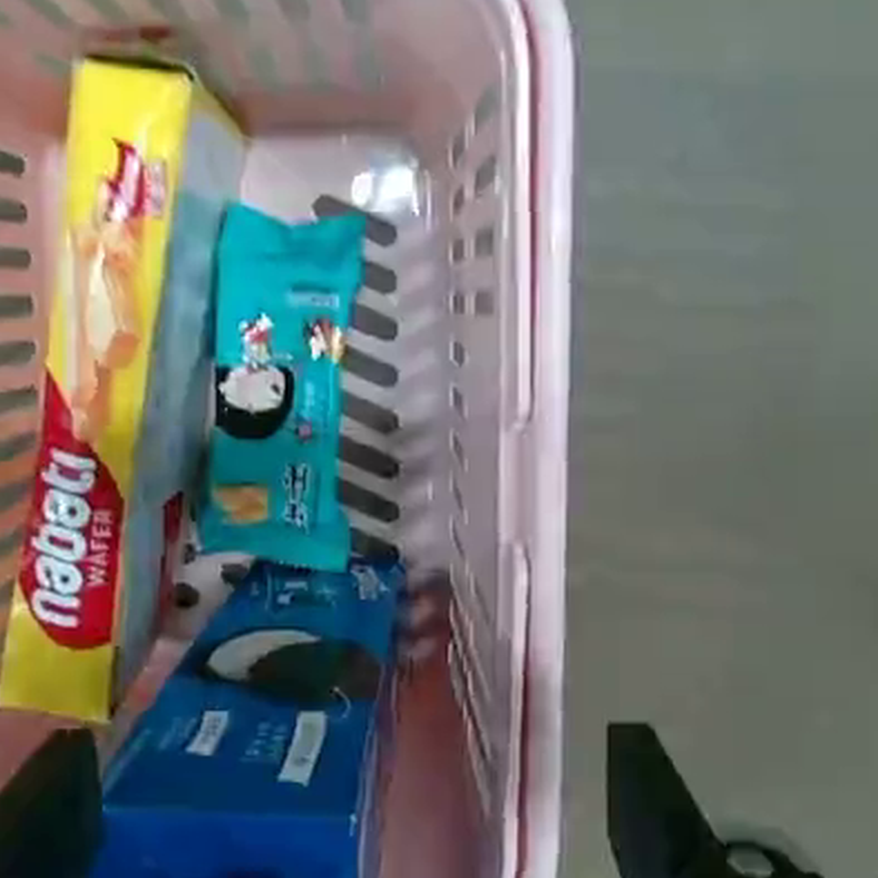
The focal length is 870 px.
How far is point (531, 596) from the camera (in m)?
0.20
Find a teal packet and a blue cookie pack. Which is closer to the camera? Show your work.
Teal packet: at (288, 279), depth ≈ 30.5 cm
Blue cookie pack: at (239, 787), depth ≈ 18.7 cm
Depths: 18.7 < 30.5
Answer: blue cookie pack
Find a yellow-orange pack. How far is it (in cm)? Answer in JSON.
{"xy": [154, 148], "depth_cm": 23.8}
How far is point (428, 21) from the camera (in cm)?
22.4
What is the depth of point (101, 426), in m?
0.25
